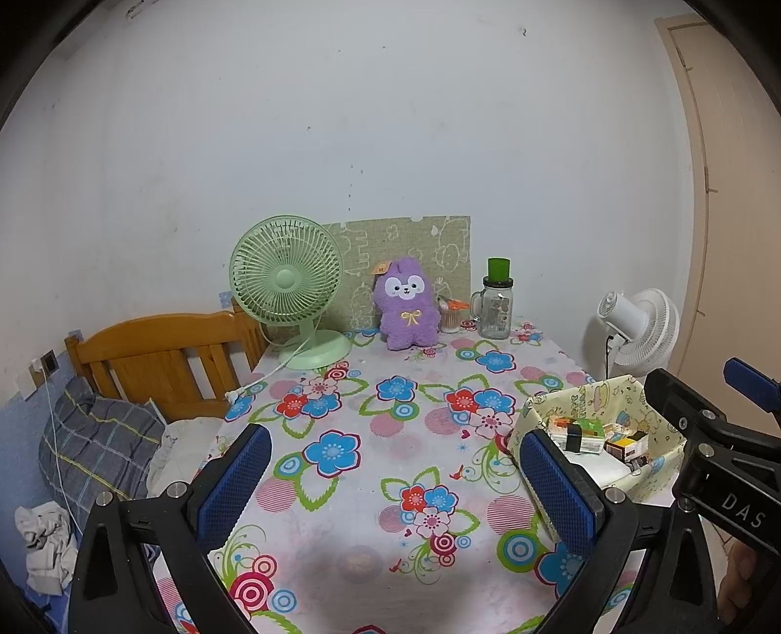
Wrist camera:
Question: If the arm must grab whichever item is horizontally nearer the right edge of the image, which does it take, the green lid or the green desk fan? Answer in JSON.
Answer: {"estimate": "the green lid"}

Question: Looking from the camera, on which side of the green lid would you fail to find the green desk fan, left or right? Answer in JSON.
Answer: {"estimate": "right"}

